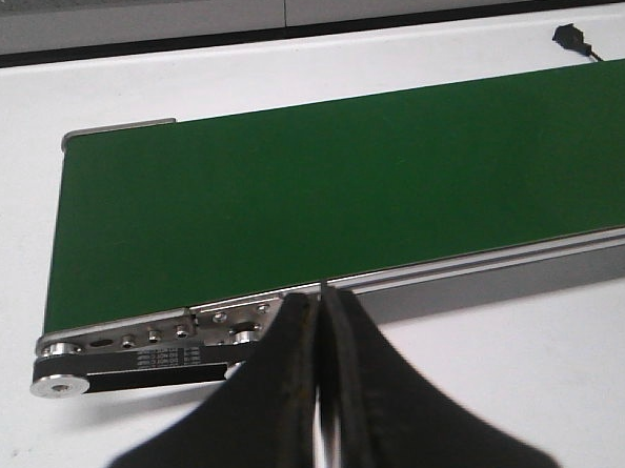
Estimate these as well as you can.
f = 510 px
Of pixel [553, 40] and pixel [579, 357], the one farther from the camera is pixel [553, 40].
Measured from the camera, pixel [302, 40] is five hundred forty-one millimetres away.
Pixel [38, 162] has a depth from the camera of four hundred forty-two millimetres.
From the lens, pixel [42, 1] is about four hundred seventy-three millimetres away.
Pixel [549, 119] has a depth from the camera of three hundred sixty-nine millimetres.
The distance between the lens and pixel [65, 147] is three hundred sixty millimetres.
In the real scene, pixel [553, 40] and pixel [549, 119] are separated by two hundred twenty-five millimetres, point to point.
